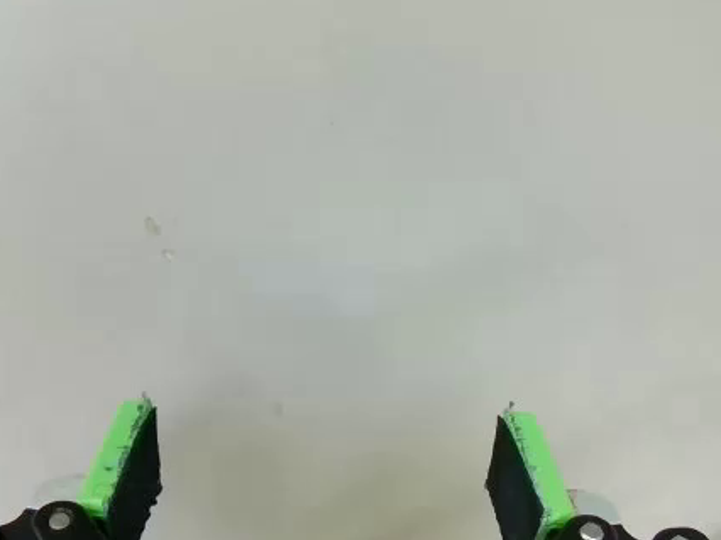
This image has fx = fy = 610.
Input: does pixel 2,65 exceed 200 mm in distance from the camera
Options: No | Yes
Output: Yes
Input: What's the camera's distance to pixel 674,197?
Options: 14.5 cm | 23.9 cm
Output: 23.9 cm
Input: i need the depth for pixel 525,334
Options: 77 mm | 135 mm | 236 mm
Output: 236 mm
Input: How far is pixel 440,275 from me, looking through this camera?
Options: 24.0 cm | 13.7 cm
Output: 24.0 cm
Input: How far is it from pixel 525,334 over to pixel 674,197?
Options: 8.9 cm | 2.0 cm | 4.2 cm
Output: 8.9 cm
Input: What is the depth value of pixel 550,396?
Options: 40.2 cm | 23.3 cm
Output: 23.3 cm
